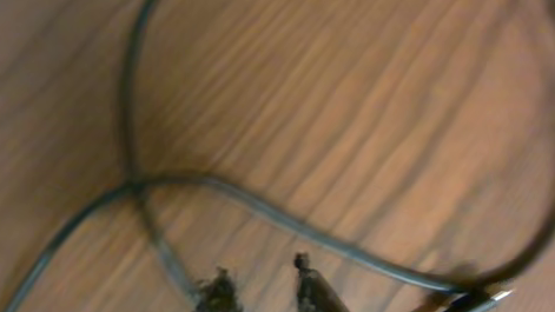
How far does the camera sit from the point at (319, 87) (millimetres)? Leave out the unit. 190
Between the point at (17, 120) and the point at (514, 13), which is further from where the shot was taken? point at (514, 13)
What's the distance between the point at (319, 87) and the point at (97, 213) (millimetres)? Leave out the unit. 118
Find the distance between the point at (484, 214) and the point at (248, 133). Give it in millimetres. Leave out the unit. 126
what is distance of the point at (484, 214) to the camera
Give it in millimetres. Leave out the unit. 196
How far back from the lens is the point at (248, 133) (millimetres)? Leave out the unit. 179
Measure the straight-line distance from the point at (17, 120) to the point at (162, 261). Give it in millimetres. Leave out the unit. 88
